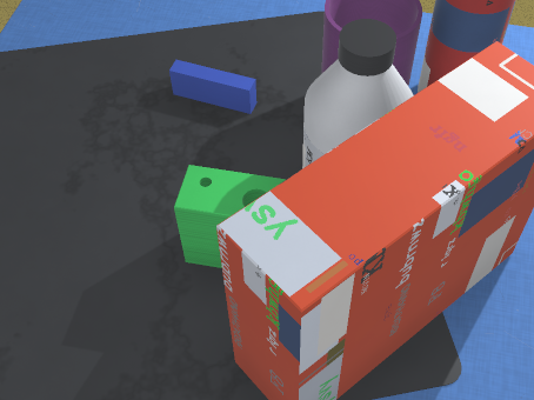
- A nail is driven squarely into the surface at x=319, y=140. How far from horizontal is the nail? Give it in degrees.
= 0
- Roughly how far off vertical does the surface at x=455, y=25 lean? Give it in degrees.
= 0
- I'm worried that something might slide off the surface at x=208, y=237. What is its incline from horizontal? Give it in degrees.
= 90
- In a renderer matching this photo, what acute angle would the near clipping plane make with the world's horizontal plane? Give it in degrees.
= 38
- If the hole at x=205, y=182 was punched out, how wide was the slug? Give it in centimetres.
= 0.8
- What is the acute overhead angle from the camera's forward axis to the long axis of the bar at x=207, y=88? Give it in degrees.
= 68
